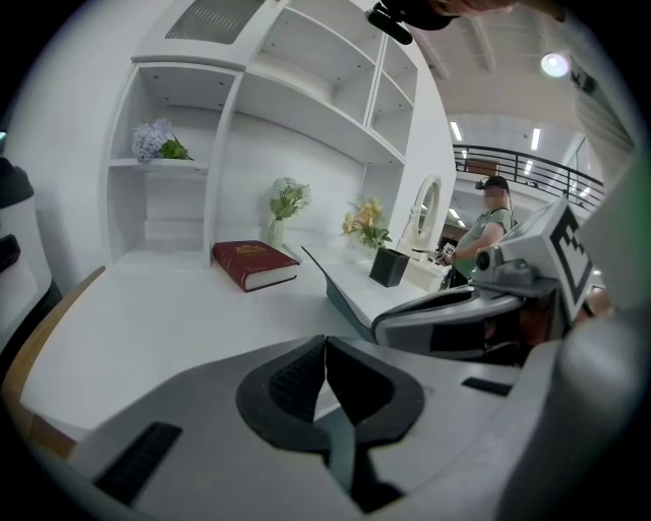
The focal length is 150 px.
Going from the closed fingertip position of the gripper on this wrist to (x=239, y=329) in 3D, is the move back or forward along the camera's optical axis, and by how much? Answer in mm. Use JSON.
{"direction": "forward", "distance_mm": 107}

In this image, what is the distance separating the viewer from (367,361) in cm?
6.6

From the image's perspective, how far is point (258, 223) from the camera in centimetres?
60.9

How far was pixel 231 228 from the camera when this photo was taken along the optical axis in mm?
543

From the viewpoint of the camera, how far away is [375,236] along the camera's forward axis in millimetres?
483

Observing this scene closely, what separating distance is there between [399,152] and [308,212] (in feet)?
1.738

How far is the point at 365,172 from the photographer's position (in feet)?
2.587

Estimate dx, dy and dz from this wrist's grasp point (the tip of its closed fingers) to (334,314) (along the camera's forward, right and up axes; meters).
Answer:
(0.204, 0.012, -0.063)

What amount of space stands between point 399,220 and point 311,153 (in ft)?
2.960

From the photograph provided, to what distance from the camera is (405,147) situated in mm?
573

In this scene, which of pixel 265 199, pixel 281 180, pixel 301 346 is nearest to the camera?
pixel 301 346

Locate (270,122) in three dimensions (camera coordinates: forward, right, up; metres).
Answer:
(0.461, -0.212, 0.537)

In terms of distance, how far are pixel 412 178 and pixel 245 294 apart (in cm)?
139.1

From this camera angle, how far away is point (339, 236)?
2.859 ft

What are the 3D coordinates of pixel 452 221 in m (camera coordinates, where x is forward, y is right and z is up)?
(3.853, 3.918, 1.191)

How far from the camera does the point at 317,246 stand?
77.1 cm

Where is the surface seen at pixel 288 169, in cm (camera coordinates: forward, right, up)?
(58.5, -15.3, 38.3)

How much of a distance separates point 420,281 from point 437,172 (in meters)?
1.251

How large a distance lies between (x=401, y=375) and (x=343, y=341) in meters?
0.052

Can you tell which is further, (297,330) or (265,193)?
(265,193)

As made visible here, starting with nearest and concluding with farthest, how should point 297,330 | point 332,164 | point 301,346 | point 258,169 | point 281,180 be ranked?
point 301,346 → point 297,330 → point 281,180 → point 258,169 → point 332,164

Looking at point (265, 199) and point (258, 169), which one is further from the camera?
point (265, 199)

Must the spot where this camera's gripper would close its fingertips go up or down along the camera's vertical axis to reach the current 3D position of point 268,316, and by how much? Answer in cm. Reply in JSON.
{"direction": "down", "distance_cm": 5.1}

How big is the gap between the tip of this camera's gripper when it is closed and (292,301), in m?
0.229

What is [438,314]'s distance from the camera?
0.084m

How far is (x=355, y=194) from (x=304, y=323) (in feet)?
2.546
